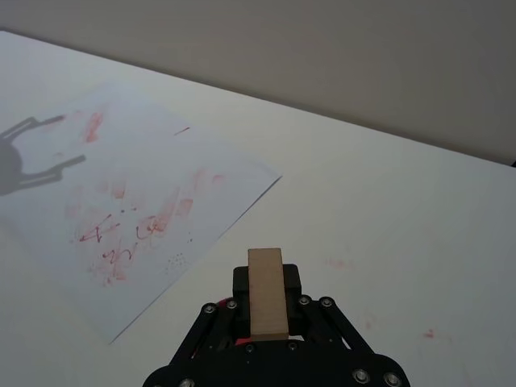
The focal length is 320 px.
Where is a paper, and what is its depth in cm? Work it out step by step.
Pixel: (149, 189)
Edges: (38, 261), (186, 123)
Size in the image = sqrt((186 - 38)**2 + (261 - 123)**2) = 202 px
True size ~ 20.3 cm
Depth = focal length * true size / size in the image = 320 * 20.3 / 202 = 32.2 cm
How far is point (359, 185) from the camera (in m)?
0.32
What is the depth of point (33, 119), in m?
0.38
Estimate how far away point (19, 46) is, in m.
0.48
